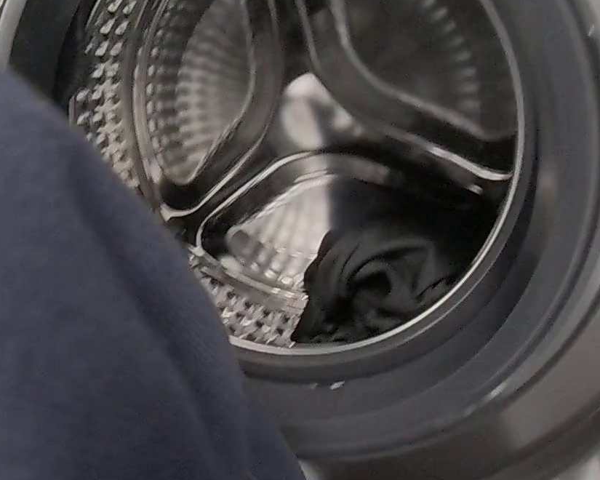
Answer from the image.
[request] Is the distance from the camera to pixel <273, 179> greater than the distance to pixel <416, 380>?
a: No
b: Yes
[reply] b
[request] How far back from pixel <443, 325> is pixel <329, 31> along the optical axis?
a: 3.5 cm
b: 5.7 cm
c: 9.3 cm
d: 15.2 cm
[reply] d
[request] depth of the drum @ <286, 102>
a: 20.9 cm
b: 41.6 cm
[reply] b
